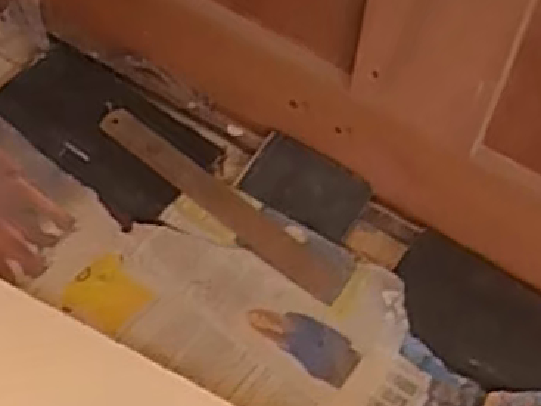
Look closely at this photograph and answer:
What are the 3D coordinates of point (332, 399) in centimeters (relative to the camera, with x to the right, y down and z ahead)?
(4.3, 13.6, 58.3)

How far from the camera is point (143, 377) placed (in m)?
0.568

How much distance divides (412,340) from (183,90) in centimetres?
28.4

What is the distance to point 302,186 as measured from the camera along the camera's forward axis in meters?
0.674

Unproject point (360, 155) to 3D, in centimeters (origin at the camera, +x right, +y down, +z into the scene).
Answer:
(6.9, -3.6, 64.7)

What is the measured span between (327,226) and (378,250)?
0.043 m

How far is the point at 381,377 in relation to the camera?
0.588 m

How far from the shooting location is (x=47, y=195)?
664 mm

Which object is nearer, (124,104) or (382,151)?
(382,151)

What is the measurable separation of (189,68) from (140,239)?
0.529 ft

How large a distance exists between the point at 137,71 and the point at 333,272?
253 millimetres

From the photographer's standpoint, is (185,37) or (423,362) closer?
(423,362)

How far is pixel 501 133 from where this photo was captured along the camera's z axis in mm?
565

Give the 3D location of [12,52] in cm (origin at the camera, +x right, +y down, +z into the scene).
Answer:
(-23.0, -13.4, 75.6)

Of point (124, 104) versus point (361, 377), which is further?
point (124, 104)

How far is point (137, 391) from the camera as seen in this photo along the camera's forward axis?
561 millimetres

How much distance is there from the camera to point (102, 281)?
0.620 metres

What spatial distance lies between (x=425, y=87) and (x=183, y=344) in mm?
244

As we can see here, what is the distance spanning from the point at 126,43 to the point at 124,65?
1.9 centimetres

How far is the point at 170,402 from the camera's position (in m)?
0.555

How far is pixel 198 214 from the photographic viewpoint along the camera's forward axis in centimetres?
65.7
